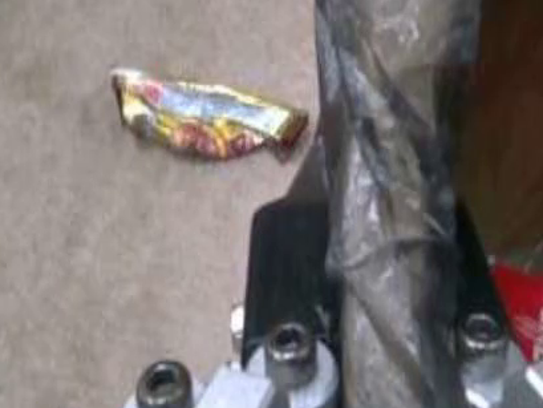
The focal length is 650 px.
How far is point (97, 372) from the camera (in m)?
0.569
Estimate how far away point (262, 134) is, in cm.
67.4
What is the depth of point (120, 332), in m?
0.588
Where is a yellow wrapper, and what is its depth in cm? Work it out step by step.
Location: (211, 121)
Endpoints: (119, 104), (298, 136)
Size in the image = √((298 − 119)² + (136 − 104)²) = 182 px
Actual size ≈ 19.1 cm
Distance from the camera = focal length × actual size ÷ size in the image = 650 × 19.1 ÷ 182 = 68.2 cm
